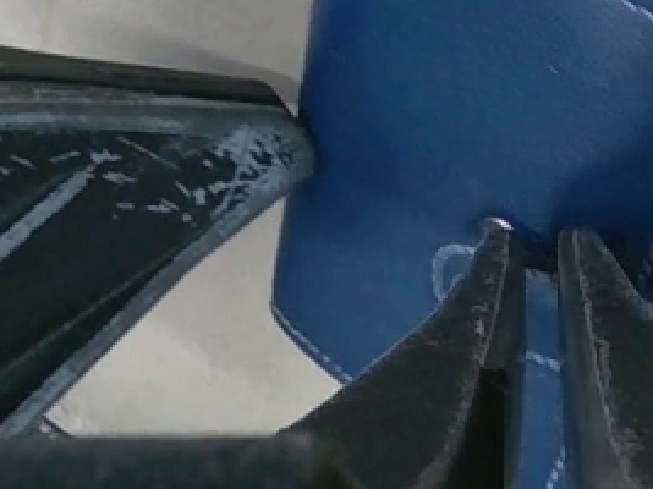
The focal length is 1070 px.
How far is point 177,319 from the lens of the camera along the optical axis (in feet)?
0.92

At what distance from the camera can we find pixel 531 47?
0.14 meters

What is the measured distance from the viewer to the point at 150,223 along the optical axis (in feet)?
0.60

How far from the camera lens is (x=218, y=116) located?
0.18 metres

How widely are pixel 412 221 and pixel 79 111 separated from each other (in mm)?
54

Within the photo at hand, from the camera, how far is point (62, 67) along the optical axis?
183mm

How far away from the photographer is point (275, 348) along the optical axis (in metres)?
0.26

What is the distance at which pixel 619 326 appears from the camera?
10.2 centimetres

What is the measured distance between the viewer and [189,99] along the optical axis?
7.04 inches

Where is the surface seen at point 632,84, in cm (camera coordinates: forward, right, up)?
(13.5, 4.0, 2.1)

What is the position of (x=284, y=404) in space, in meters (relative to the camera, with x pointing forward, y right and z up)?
(0.264, -0.009, -0.037)

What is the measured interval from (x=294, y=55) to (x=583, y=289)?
0.340ft

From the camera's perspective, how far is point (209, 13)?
21.5 cm

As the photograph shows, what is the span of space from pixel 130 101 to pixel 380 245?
47 millimetres

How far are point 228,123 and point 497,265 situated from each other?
0.07m

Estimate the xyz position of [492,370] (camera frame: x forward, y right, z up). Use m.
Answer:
(0.095, 0.015, -0.011)

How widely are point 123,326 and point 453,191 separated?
0.06 meters

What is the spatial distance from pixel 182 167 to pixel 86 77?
0.069 feet
